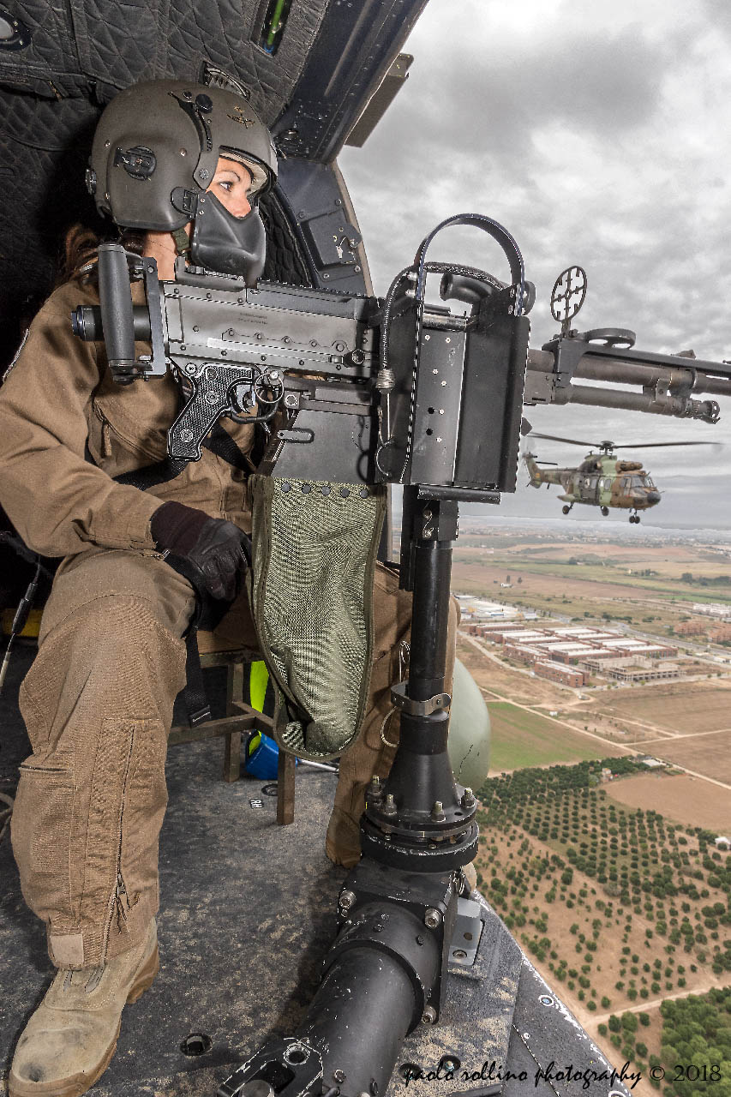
Tell me the distance from the viewpoint to pixel column 293, row 566. In centimeters, please. Roughly is fine. Leave out the unit.
Answer:
97
More than 40 cm between the camera and the black glove?
Answer:
yes
Need depth of the flight helmet from the camera. In centimeters, please. Roughly is fine. Leave out the unit.
Answer:
110
Looking at this photo, what's the depth of the black oxygen mask in centimeters? Roughly is fine. Leave out the unit.
Answer:
110
What's the z-distance of the green mesh brass catcher bag from the camera in centimeters? Roughly is fine. Leave out the unit.
Answer:
99
distance camera the gun receiver at column 336, row 368
In centimeters, please. Roughly is fine. Leave out the unit.
Answer:
103
